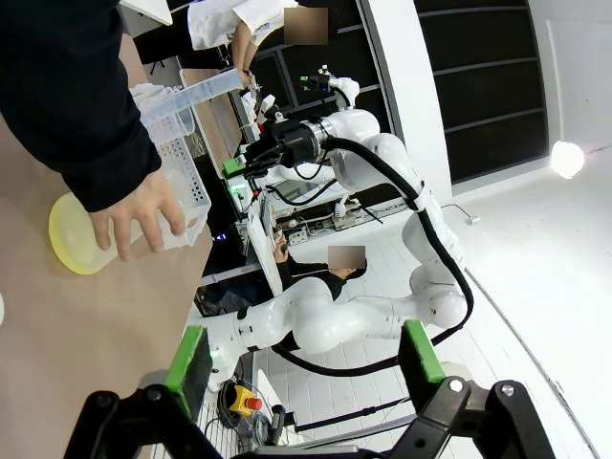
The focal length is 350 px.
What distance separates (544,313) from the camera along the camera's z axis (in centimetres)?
222.8

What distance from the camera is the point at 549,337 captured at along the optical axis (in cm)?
202.3

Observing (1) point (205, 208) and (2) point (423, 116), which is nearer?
(1) point (205, 208)

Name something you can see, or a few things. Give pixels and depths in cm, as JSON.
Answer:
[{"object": "flask", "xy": [79, 242], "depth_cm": 37.1}]

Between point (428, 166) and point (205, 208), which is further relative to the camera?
point (428, 166)

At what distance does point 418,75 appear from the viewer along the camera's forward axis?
3834mm

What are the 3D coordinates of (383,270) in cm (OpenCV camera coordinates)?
(88.2, 37.7, 377.7)

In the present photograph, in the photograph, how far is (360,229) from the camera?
475.6cm

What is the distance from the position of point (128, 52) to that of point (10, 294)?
2.086 feet

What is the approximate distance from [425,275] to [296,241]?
419.8 centimetres

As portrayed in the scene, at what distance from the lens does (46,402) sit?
9.13 inches

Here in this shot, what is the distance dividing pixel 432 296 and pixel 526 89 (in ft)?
15.83

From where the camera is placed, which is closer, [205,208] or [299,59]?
[205,208]

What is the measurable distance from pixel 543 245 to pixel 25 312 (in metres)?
3.74

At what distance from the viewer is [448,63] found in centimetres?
378.2

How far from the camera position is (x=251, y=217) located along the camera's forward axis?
2.00 m

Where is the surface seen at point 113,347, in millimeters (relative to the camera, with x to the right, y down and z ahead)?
(-241, 140, 373)

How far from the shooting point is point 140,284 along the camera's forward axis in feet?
1.61
